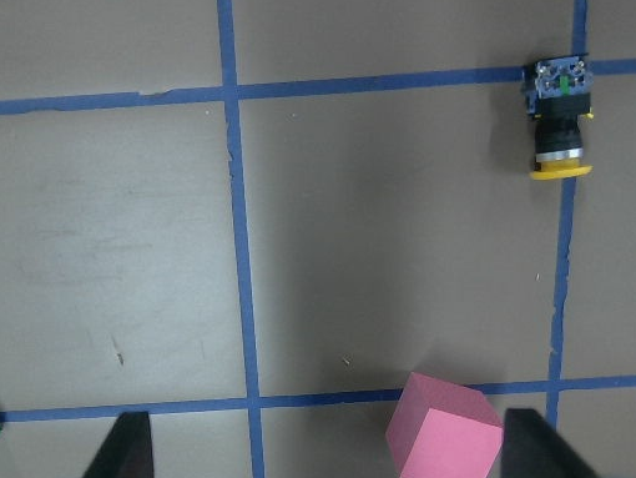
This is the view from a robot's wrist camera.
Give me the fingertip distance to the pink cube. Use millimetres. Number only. 267
